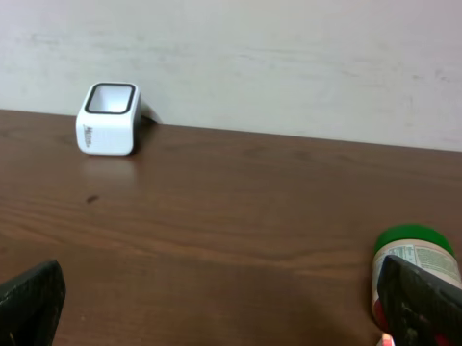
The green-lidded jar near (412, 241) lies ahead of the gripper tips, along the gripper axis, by 5.9 in.
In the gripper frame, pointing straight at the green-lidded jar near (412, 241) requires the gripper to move down.
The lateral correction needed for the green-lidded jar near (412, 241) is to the right.
